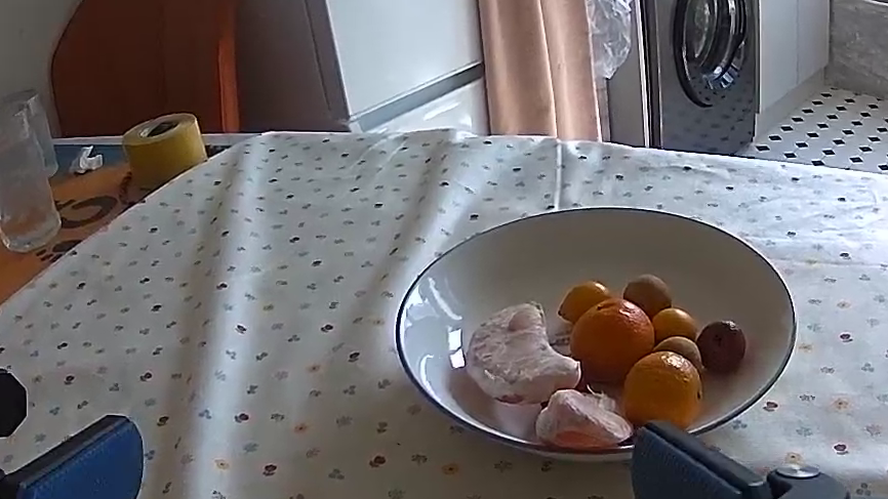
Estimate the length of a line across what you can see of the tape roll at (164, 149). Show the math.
True size: about 7.7 cm
Edge pixels: (128, 162), (201, 138)
Size in the image = sqrt((201 - 128)^2 + (162 - 138)^2) = 77 px
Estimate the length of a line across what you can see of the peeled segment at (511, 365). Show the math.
True size: about 4.1 cm
Edge pixels: (480, 388), (548, 340)
Size in the image = sqrt((548 - 480)^2 + (388 - 340)^2) = 83 px
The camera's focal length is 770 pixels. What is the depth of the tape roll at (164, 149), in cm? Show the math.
Depth = focal length * true size / size in the image = 770 * 7.7 / 77 = 77.0 cm
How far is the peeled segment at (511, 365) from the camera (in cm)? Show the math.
Depth = focal length * true size / size in the image = 770 * 4.1 / 83 = 38.0 cm
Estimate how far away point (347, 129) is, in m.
1.256
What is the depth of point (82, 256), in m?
0.601
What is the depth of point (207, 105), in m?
1.245
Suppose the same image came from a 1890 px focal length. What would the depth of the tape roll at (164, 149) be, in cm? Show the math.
Depth = focal length * true size / size in the image = 1890 * 7.7 / 77 = 189.0 cm
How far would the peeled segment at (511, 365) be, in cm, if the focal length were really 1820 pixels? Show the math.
Depth = focal length * true size / size in the image = 1820 * 4.1 / 83 = 89.9 cm
